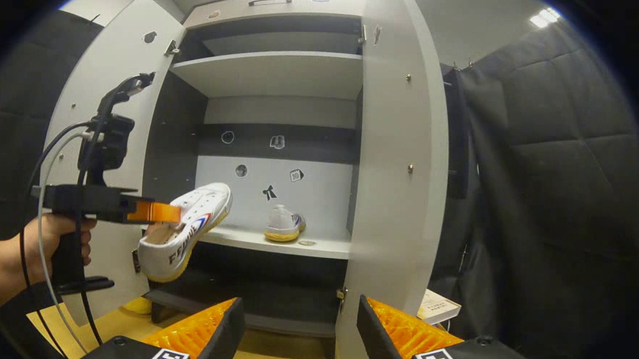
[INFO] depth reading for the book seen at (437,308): 52.4 cm
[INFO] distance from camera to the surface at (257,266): 62.3 cm
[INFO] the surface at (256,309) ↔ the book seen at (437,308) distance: 52.5 cm
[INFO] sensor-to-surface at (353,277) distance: 31.8 cm
